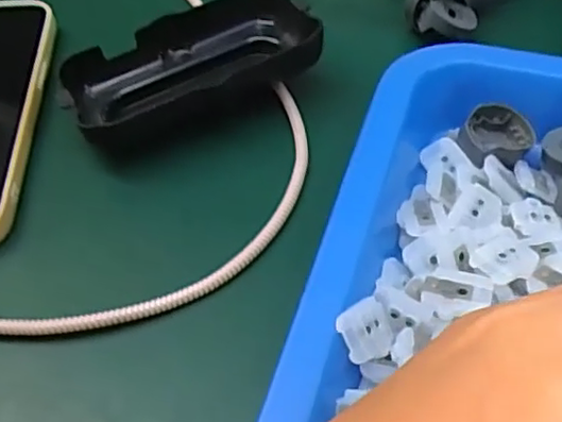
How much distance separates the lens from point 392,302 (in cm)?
21.2

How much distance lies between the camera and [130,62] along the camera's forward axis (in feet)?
1.000

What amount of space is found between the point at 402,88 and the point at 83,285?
143 millimetres

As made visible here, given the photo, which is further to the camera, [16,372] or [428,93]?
[428,93]

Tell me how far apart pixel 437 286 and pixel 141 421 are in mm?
102

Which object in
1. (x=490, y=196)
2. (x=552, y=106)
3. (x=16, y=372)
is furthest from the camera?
(x=552, y=106)

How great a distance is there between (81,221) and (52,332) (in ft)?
0.177

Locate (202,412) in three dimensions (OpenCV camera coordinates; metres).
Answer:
(-0.025, 0.065, 0.220)

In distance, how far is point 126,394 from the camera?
0.715 ft

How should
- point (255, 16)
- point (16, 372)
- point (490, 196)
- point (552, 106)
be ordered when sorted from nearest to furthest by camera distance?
point (16, 372)
point (490, 196)
point (552, 106)
point (255, 16)

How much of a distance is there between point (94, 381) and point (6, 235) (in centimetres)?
7.3

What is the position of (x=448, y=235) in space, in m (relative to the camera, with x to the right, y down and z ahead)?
(0.057, 0.008, 0.232)

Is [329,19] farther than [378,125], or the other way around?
[329,19]

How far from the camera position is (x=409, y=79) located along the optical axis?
0.871 ft

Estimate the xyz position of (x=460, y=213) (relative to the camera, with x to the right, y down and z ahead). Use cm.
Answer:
(6.5, 0.1, 24.5)

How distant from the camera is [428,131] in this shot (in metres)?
0.282

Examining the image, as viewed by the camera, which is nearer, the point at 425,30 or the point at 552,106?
the point at 552,106

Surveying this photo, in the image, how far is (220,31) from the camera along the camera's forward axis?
31.8 centimetres

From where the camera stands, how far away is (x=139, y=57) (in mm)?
307

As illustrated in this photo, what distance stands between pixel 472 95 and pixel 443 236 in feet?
0.261

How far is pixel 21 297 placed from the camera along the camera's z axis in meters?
0.244

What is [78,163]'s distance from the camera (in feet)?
0.924

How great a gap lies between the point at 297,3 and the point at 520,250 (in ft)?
0.488
